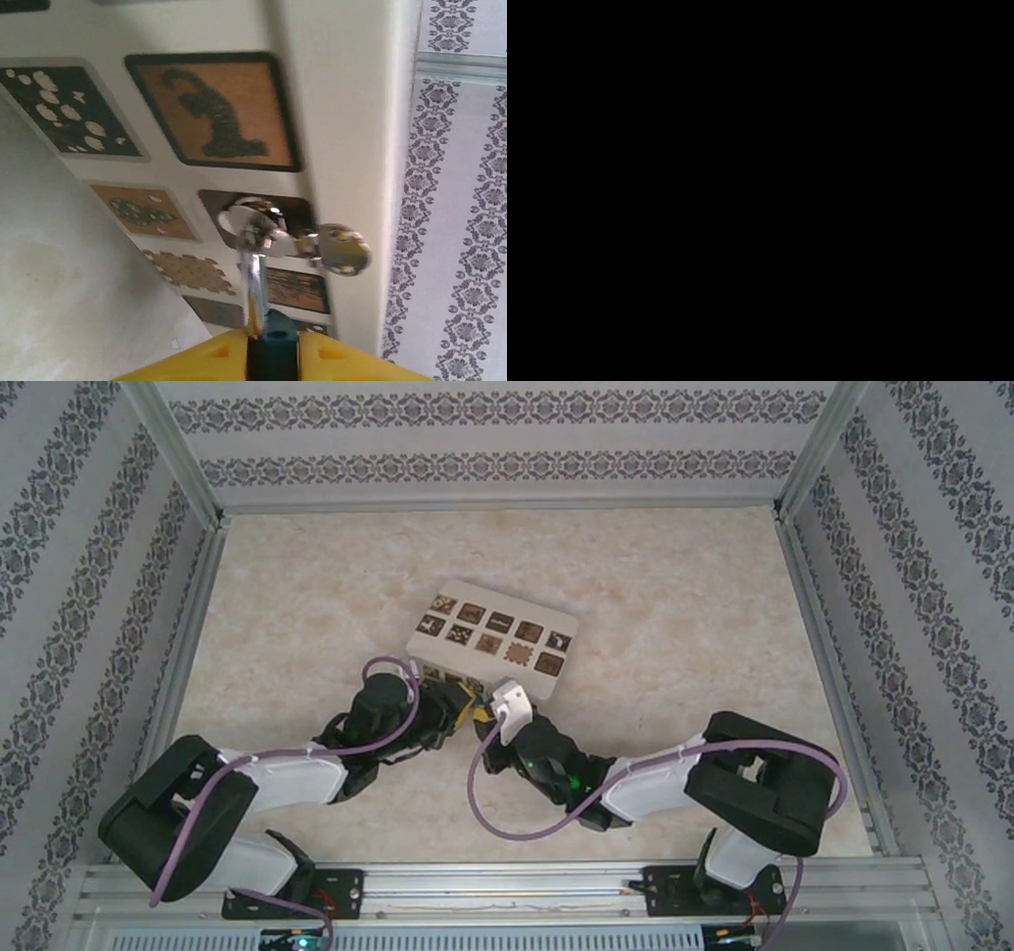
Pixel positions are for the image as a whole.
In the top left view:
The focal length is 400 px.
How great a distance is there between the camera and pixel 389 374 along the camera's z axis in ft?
0.225

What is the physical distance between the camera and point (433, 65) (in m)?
0.775

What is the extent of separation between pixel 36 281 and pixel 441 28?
2.520 ft

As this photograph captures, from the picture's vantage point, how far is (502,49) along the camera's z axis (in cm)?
70.5

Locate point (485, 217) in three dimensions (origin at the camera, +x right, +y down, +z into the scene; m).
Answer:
(0.405, 0.046, 0.680)

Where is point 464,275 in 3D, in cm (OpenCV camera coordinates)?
(36.2, 14.5, 66.3)

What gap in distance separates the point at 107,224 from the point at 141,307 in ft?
0.166

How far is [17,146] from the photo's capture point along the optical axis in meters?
0.119

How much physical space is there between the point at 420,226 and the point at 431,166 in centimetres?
11.7

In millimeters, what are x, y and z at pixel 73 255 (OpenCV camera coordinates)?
(-64, 23, 145)

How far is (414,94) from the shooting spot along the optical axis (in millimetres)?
792

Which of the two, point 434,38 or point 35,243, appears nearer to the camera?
point 35,243

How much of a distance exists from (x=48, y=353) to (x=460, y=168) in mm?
740

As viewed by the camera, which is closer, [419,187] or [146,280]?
[146,280]

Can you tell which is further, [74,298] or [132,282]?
[132,282]

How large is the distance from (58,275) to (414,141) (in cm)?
74.0

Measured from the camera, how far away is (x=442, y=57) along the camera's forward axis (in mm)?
763

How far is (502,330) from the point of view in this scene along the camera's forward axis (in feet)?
2.032

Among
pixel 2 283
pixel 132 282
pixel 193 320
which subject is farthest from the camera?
pixel 193 320

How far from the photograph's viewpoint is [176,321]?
0.704 feet

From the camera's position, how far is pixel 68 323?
0.148 meters

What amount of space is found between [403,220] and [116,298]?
0.650 m

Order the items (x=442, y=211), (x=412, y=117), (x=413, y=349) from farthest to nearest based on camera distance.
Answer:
(x=412, y=117) → (x=442, y=211) → (x=413, y=349)
